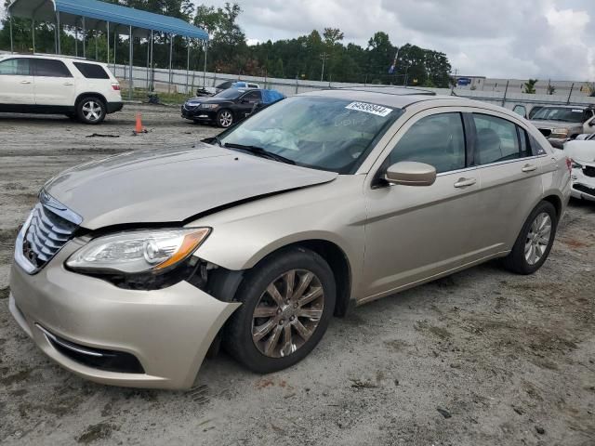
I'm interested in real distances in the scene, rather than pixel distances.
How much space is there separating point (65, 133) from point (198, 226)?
38.4 ft

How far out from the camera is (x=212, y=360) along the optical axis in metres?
3.06

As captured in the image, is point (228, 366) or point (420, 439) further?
point (228, 366)

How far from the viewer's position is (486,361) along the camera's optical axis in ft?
11.0

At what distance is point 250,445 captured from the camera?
243 cm

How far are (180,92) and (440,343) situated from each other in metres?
40.6

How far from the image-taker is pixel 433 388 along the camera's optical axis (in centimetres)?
301

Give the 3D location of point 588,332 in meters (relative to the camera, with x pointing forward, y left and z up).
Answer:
(3.94, -2.24, -0.84)

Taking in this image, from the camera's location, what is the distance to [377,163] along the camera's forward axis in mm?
3316

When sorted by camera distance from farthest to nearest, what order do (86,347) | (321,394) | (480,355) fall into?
1. (480,355)
2. (321,394)
3. (86,347)

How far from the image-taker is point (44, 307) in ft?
8.18

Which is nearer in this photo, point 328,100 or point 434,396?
point 434,396

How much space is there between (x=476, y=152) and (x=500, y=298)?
1302mm

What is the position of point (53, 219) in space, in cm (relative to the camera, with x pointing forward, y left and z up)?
(275, 131, 2)

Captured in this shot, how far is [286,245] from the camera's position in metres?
2.86

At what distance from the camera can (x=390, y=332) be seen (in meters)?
3.65

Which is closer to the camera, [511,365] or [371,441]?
[371,441]

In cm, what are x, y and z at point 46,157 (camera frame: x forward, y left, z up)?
(940, 461, 120)

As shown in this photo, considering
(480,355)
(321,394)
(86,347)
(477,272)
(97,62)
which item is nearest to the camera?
(86,347)

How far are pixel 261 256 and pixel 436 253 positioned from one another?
1644 millimetres

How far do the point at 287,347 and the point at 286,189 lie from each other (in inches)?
36.4

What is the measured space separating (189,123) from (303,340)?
16487 mm

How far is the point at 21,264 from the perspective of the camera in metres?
2.74
